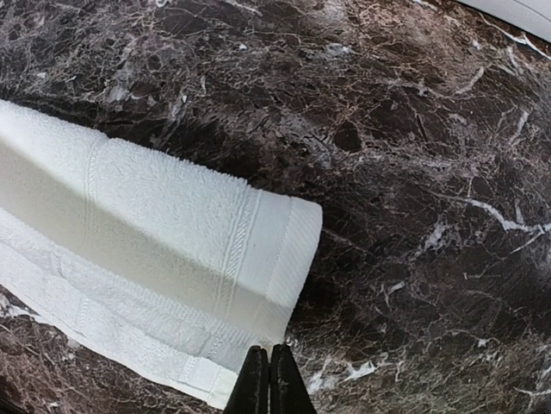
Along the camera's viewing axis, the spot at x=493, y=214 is 15.7 cm out.
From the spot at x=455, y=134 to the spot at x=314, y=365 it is 16.4 cm.
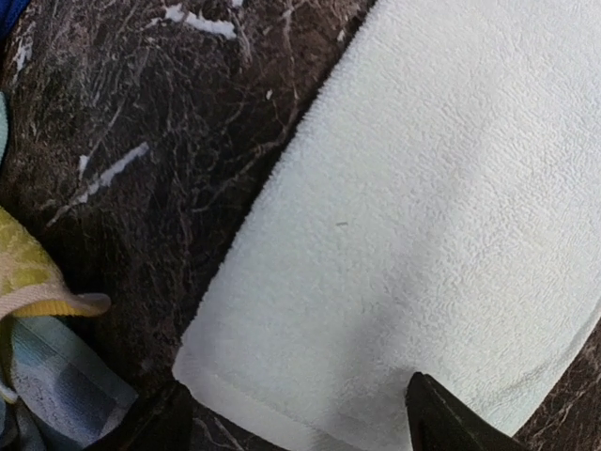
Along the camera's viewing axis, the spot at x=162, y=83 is 11.2 cm out.
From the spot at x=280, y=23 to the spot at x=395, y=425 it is 15.6 cm.
